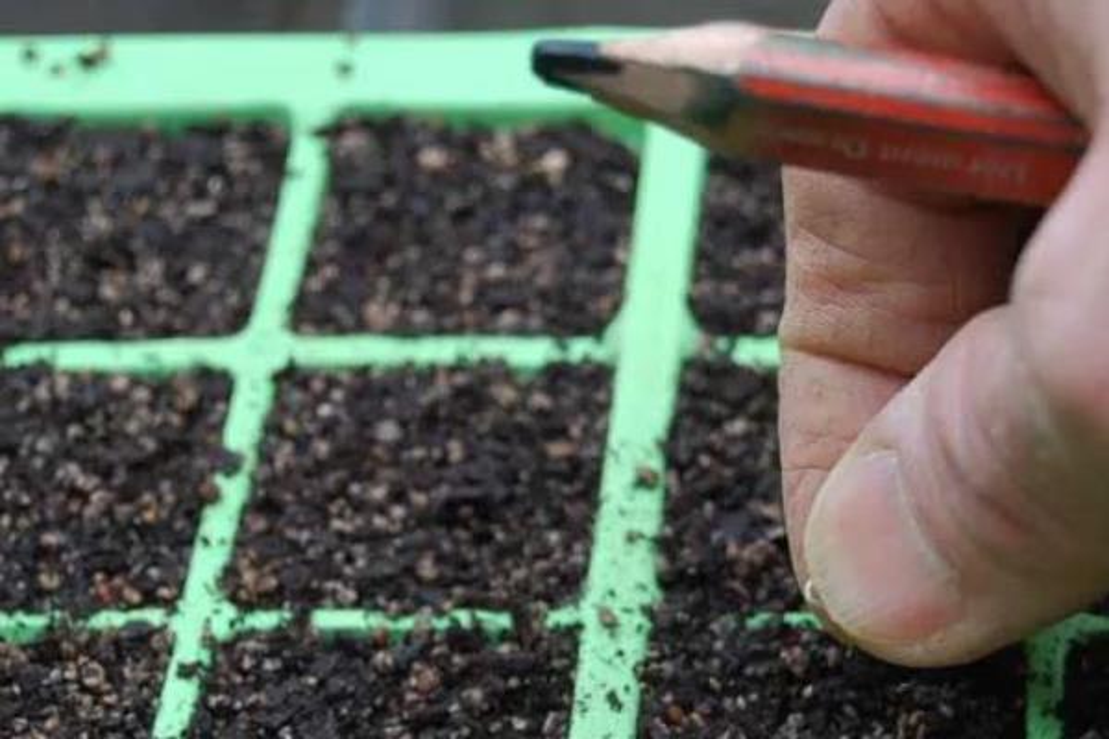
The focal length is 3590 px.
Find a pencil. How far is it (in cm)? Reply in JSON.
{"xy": [832, 108], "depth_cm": 29.6}
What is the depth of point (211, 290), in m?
0.415
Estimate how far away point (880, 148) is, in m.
0.298
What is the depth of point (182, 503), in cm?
38.8
